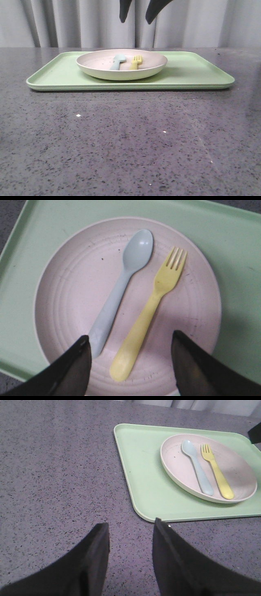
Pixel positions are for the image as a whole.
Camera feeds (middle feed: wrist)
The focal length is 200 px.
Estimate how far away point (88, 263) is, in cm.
24.4
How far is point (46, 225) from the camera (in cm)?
26.1
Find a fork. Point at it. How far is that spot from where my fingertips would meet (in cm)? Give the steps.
Where the fingertips would meet: pixel (134, 348), depth ≈ 11.7 cm
Fork: pixel (146, 322), depth ≈ 21.8 cm
Ahead = object depth - fingertip depth = 21.8 - 11.7 = 10.1 cm
Right of the fingertips ≈ 1.6 cm
Down from the fingertips ≈ 0.0 cm
Straight-line distance = sqrt(ahead^2 + right^2 + down^2) = sqrt(10.1^2 + 1.6^2 + 0.0^2) = 10.2 cm
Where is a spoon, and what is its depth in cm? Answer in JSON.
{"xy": [118, 293], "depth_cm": 22.6}
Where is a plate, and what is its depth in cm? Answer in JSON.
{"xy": [65, 302], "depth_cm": 23.5}
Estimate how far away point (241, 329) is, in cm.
21.8
